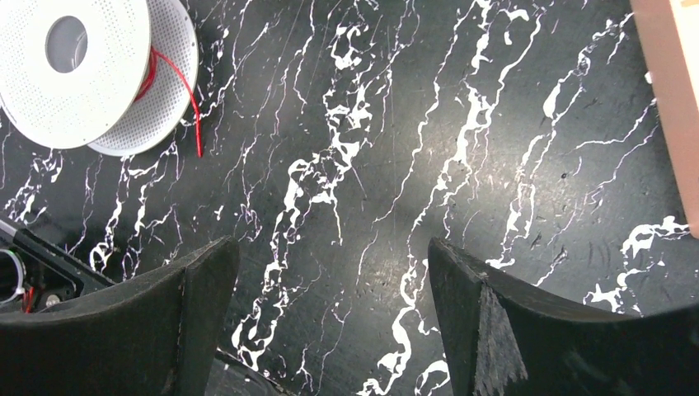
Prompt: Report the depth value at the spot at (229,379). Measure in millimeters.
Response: about 370 mm

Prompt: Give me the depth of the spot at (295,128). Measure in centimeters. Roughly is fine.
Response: about 35 cm

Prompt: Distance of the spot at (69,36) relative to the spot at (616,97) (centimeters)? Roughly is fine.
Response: about 50 cm

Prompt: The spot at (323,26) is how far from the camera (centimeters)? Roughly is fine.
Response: about 34 cm

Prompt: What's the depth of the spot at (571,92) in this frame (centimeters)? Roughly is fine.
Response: about 28 cm

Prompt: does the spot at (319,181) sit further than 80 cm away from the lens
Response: no

